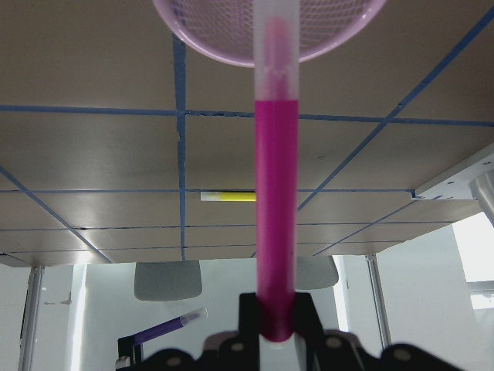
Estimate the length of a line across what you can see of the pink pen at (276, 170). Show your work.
Real size ≈ 1.4 cm
Edges: (256, 170), (296, 170)
Size in pixels = 296 − 256 = 40 px
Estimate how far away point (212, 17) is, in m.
0.163
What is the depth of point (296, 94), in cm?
11.5
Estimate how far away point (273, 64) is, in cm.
11.0
